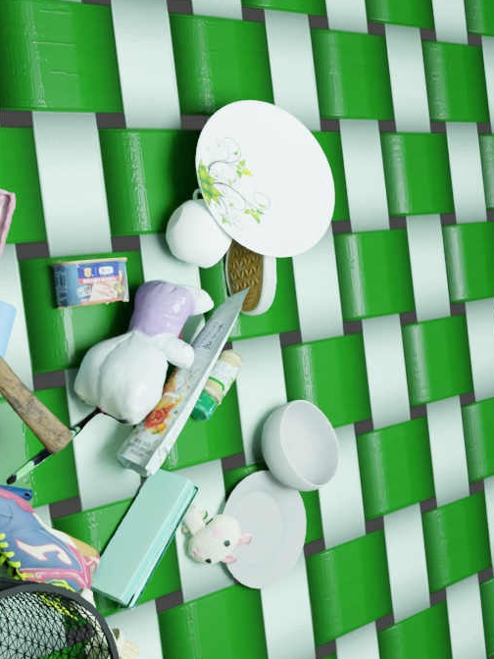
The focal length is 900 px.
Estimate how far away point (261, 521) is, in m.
1.333
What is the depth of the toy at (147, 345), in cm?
115.4
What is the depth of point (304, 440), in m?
1.317
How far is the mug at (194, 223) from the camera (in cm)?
125.1
